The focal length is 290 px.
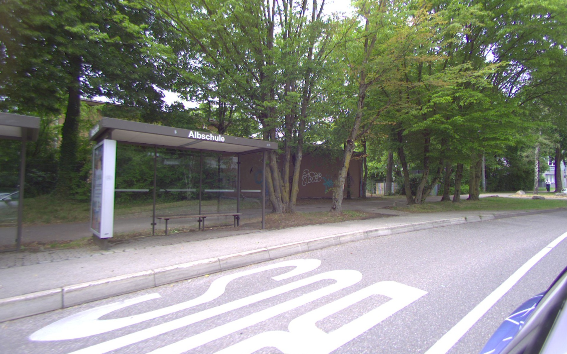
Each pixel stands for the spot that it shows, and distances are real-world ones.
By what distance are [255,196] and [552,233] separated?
45.6ft

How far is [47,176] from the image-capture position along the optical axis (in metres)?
14.5

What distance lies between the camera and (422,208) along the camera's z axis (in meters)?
14.4

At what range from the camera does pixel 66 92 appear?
12.9 meters

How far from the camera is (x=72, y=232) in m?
7.70

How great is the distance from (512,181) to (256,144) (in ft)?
150

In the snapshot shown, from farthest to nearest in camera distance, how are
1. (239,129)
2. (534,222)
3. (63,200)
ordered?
(239,129), (63,200), (534,222)

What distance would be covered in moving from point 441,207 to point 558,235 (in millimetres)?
7158

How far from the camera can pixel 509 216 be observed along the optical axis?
436 inches

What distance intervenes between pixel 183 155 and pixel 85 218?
5577mm

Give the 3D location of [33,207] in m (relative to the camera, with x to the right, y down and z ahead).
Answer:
(-8.68, 1.16, 10.35)

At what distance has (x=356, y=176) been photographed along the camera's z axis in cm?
2502

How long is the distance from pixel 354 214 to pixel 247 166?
372 inches

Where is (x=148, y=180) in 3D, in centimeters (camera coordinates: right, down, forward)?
(-573, 29, 1284)

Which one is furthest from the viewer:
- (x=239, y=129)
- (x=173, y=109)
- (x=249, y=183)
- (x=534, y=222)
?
(x=249, y=183)

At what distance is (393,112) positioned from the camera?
1427cm

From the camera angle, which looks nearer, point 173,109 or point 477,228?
point 477,228

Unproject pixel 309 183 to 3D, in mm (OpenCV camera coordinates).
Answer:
(2213, 739, 21995)

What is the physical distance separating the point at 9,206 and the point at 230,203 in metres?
8.37

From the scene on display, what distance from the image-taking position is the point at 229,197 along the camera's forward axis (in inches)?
677

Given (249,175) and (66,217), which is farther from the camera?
(249,175)

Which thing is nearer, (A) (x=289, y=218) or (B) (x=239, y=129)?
(A) (x=289, y=218)

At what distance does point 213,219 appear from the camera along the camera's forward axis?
10085 mm
